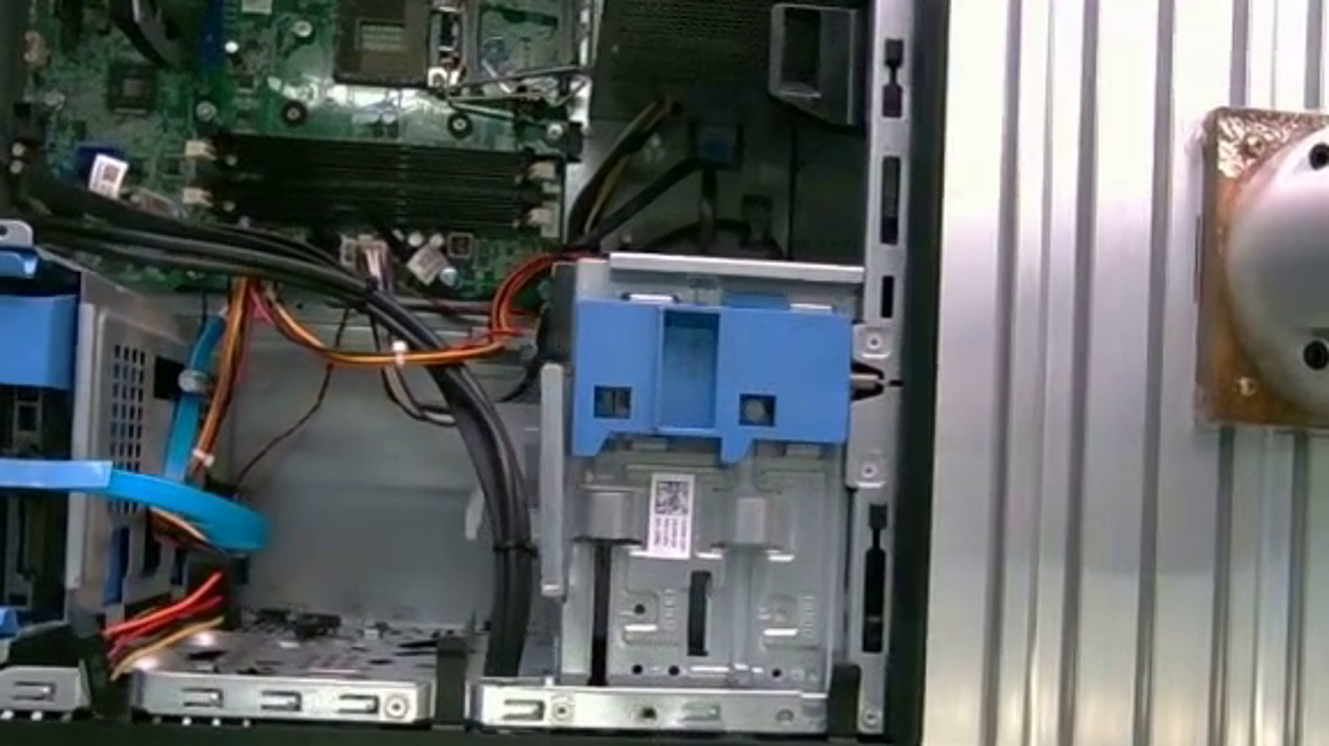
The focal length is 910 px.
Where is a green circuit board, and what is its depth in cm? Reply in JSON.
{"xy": [305, 1], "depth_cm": 41.0}
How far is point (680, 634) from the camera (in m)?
0.274
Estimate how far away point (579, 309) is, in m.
0.262
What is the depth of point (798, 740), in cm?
26.7
